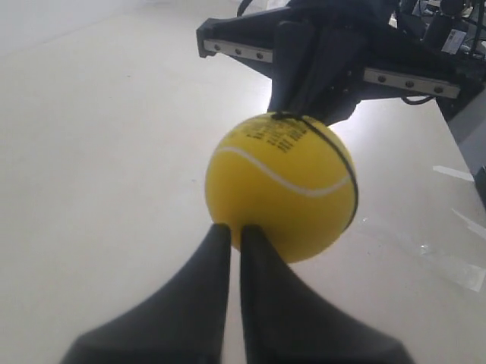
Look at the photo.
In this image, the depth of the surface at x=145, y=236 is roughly 33 cm.
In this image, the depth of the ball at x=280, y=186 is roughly 13 cm.
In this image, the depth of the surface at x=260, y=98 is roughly 60 cm.
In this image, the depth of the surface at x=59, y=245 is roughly 30 cm.
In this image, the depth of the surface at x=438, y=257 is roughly 37 cm.
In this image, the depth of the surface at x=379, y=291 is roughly 32 cm.
